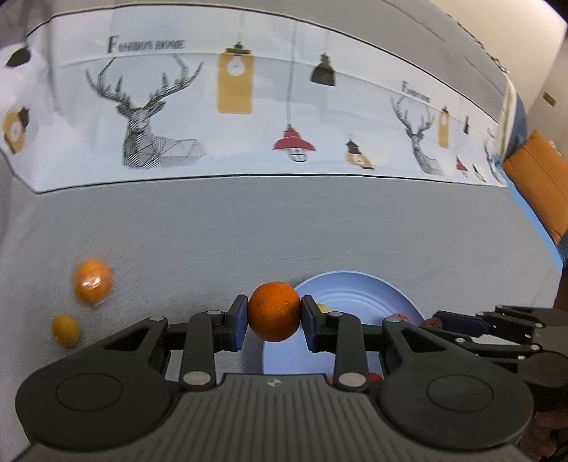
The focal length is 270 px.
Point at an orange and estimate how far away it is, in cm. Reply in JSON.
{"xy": [275, 311], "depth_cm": 13.3}
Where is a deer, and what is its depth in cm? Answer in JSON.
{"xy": [145, 150], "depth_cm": 33.5}
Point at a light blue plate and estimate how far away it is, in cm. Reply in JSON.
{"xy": [364, 295], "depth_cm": 27.8}
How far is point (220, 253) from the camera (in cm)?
27.7
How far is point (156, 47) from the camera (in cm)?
30.4
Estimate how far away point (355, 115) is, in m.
0.488
